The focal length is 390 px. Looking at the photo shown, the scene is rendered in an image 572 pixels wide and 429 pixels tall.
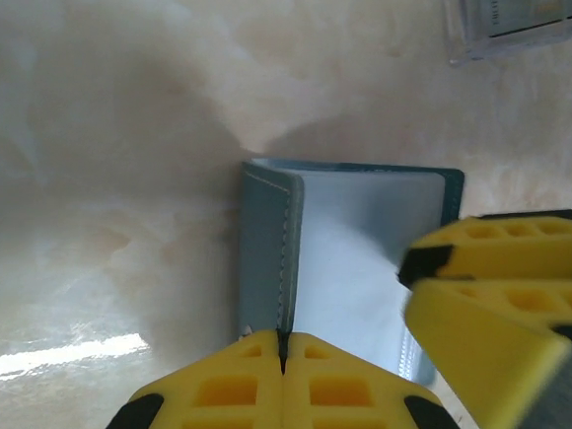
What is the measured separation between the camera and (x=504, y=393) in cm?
9.3

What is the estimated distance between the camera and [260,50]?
139 millimetres

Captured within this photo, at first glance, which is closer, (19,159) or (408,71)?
(19,159)

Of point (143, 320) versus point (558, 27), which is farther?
point (558, 27)

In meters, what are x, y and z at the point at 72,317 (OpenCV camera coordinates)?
(-0.067, 0.032, 0.120)

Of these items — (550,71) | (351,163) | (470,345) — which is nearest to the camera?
(470,345)

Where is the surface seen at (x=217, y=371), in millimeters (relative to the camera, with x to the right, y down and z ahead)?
(-13, 29, 71)

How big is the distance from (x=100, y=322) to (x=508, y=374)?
0.119 meters

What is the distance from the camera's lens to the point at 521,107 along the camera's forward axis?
0.855 feet

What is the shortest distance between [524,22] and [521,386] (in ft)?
0.598

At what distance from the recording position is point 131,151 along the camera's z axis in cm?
12.0

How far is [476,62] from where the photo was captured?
8.62 inches

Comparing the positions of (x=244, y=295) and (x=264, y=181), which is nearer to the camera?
(x=264, y=181)

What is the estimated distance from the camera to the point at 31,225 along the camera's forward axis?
0.355 feet

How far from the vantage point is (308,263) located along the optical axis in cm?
14.7

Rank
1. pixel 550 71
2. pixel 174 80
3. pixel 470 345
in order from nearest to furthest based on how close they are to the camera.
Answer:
pixel 470 345 < pixel 174 80 < pixel 550 71

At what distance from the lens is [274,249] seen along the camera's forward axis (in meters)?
0.108

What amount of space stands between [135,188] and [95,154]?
16mm

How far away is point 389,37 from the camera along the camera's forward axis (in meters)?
0.175

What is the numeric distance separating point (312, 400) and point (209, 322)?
9.0 cm

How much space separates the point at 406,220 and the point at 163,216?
9.7 centimetres

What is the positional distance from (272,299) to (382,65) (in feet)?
0.401

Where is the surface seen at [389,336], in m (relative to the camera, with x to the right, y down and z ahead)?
(0.046, 0.055, 0.174)
